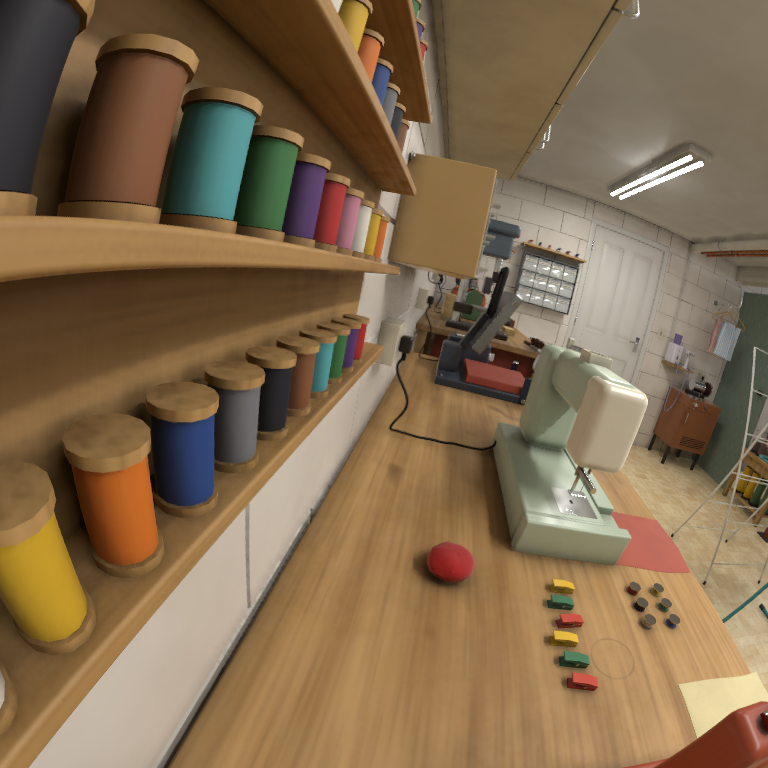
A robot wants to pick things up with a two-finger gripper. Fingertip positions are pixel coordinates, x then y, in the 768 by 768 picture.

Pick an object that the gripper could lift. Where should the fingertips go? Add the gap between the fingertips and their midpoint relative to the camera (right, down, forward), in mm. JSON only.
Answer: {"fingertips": [[542, 643], [584, 639]], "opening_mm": 62, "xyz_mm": [212, 303, 341]}

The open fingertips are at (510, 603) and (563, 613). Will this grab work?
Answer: No

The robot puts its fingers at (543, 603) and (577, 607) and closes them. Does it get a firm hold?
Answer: Yes

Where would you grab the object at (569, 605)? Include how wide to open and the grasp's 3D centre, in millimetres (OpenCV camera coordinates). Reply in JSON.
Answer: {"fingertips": [[538, 601], [582, 606]], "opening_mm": 68, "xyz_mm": [231, 288, 401]}

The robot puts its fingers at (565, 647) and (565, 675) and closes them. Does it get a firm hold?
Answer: No

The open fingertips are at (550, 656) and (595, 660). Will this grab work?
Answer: Yes

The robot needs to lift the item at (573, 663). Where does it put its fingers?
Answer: [[542, 658], [603, 665]]

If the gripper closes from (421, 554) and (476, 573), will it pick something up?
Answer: Yes

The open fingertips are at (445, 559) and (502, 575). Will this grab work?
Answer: No

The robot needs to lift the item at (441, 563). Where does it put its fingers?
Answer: [[418, 559], [476, 580]]

